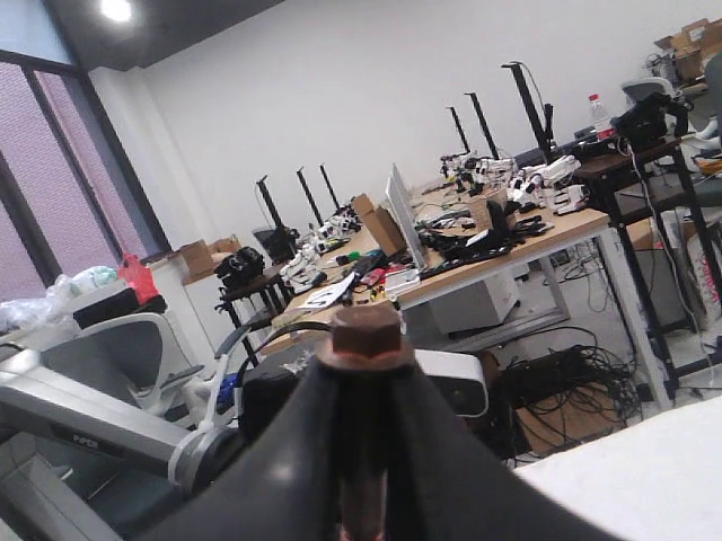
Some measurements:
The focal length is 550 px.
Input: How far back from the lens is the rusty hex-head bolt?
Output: 10 centimeters
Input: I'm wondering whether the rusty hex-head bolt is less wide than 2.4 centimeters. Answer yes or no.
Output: yes
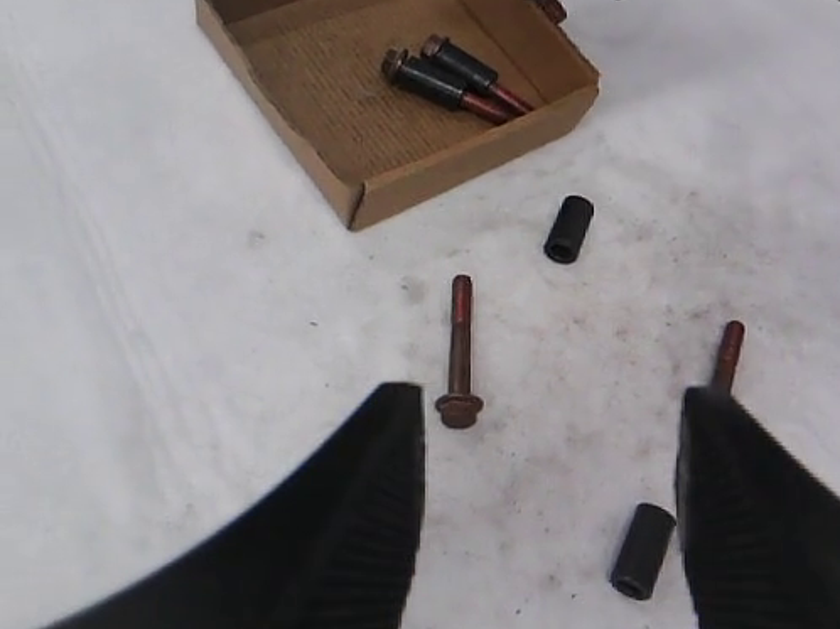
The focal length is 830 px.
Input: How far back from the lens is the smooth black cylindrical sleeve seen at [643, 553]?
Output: 34 centimeters
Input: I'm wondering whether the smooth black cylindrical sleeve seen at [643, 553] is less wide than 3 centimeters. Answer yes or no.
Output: yes
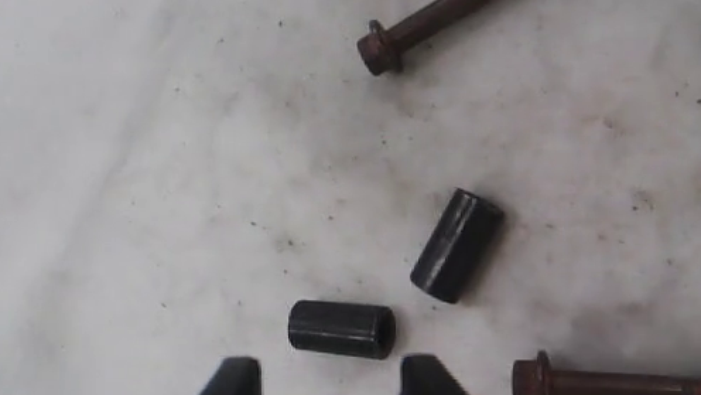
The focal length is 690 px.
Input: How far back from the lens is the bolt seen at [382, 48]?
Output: 23 centimeters
